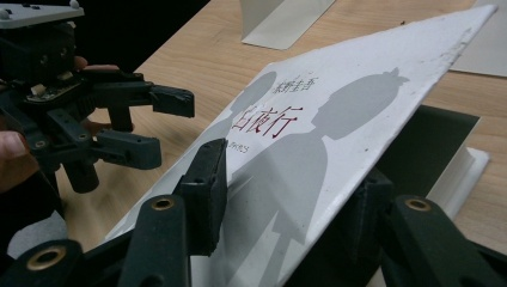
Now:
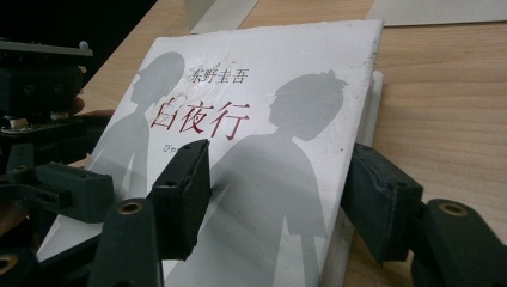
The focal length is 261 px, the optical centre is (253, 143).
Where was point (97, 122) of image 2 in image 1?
moved
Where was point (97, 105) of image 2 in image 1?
hidden
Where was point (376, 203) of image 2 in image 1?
on the gripper
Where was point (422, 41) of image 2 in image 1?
[497, 89]
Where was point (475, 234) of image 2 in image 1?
on the gripper
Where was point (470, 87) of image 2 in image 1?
out of view
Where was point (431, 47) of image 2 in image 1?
[506, 97]
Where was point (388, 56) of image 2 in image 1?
[456, 100]
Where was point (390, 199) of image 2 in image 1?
on the gripper
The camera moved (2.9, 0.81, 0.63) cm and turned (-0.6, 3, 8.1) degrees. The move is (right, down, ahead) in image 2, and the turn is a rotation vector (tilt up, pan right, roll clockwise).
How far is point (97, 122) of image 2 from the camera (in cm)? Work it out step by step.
In image 1: it moved, so can't triangulate
Estimated depth: about 20.5 cm
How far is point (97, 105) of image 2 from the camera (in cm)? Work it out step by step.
In image 1: hidden, so can't triangulate
Estimated depth: about 37.8 cm
